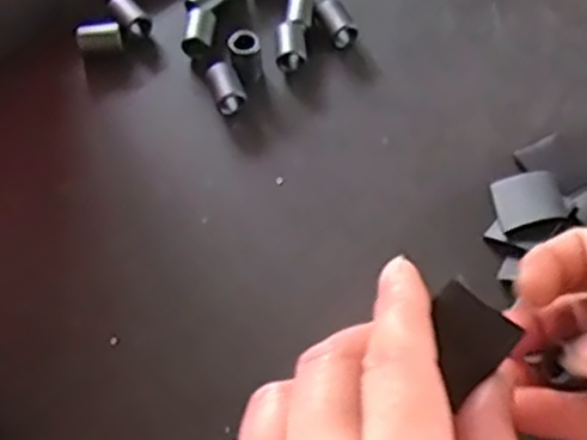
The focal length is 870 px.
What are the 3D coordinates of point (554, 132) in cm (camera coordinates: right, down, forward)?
(11.4, -3.8, 38.0)

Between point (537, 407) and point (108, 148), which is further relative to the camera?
point (108, 148)

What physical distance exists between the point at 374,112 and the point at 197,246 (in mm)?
102

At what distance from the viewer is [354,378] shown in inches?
8.38

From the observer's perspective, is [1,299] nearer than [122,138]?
Yes

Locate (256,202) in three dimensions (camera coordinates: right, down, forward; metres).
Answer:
(-0.016, -0.007, 0.367)

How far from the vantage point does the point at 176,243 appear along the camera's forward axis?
359 mm

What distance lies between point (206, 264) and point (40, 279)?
6.5cm

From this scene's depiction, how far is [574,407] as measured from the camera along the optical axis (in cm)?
26.0

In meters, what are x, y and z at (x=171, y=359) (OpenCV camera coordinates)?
(-0.046, 0.053, 0.330)

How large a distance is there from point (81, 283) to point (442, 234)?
0.479ft

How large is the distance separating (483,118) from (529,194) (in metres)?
0.05

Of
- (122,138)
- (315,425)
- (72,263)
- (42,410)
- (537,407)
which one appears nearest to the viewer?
(315,425)

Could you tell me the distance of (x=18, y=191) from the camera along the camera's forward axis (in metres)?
0.37

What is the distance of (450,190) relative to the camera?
0.36 meters

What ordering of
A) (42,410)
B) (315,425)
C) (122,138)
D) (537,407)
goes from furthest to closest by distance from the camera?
(122,138), (42,410), (537,407), (315,425)

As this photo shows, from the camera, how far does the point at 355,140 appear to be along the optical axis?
38.4 cm

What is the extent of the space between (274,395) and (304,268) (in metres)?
0.12

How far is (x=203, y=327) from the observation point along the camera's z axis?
33.8 cm

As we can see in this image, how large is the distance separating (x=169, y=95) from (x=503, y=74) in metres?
0.15

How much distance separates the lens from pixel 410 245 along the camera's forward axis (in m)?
0.35

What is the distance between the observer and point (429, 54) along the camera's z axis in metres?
0.41

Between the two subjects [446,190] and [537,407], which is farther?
[446,190]
